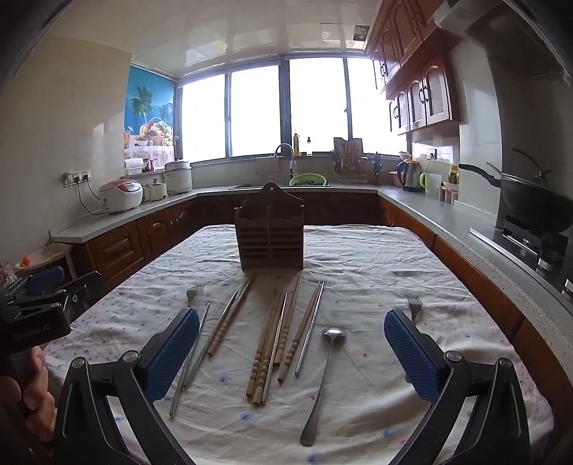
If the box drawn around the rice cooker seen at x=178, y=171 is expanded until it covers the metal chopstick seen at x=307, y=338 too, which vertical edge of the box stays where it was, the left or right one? Left
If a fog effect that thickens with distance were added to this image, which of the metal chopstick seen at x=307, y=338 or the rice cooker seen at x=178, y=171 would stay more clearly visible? The metal chopstick
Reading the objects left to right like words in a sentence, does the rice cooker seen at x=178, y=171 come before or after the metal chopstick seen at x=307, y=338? Before
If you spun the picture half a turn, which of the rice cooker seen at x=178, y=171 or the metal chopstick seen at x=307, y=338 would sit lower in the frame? The rice cooker
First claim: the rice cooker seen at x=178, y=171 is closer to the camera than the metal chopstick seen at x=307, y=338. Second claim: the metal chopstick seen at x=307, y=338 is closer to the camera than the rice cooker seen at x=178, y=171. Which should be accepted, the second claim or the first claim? The second claim
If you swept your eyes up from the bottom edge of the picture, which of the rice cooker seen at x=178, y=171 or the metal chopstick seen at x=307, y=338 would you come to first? The metal chopstick
